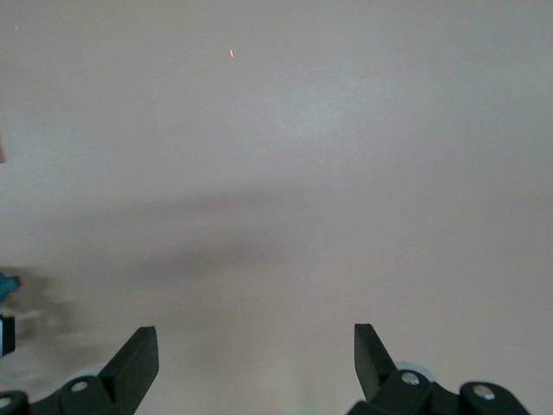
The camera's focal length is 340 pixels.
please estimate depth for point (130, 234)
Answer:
58.9 cm.
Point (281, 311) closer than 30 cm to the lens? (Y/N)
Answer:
N.
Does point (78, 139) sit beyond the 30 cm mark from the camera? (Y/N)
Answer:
Y.
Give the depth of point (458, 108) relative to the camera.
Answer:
56.3 cm.
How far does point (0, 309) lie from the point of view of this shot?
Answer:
60.6 cm.
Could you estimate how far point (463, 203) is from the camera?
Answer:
59.2 cm.
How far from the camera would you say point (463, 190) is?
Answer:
58.8 cm.
